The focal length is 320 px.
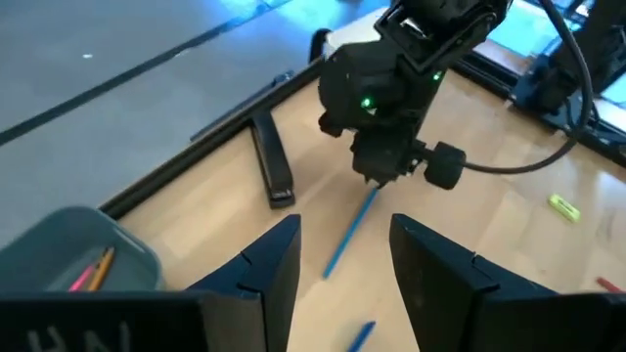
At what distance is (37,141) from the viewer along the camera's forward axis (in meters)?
1.436

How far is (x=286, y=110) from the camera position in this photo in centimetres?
54.7

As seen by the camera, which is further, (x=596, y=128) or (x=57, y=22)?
(x=57, y=22)

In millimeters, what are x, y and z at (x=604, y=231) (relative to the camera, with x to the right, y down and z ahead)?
(456, 82, 495)

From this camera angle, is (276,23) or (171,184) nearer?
(171,184)

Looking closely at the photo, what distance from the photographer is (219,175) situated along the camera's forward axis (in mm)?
460

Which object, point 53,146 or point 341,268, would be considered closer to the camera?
point 341,268

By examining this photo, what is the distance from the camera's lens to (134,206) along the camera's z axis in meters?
0.417

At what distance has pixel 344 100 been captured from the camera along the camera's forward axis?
297 mm

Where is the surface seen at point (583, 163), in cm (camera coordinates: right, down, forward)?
(48.7, -2.8, 57.1)

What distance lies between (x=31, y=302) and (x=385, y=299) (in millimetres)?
403

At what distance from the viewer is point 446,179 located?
37.7cm

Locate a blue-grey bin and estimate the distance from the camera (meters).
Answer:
[59,255], 0.345 meters

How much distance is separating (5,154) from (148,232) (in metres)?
1.520

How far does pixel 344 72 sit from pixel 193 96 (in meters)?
1.615

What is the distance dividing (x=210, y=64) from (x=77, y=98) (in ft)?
2.307

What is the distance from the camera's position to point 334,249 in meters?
0.422

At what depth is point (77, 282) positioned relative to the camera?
0.354 meters
